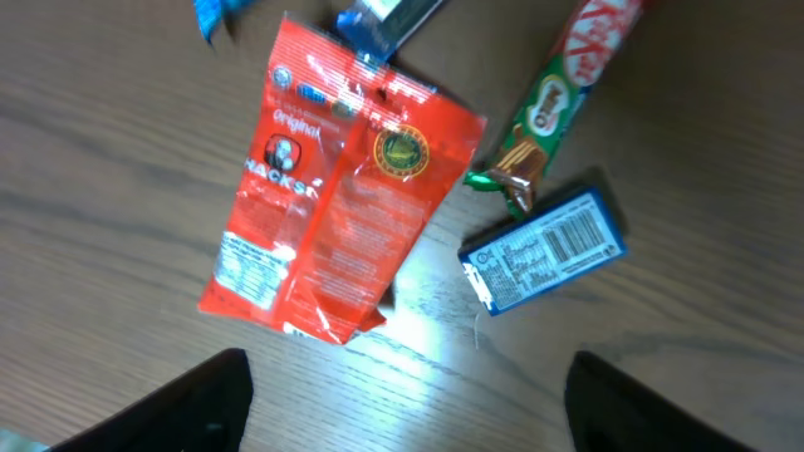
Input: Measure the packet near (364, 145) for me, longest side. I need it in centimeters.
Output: 14.4
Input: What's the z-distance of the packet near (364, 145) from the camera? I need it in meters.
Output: 0.209
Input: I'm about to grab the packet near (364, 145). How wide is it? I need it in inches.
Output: 3.8
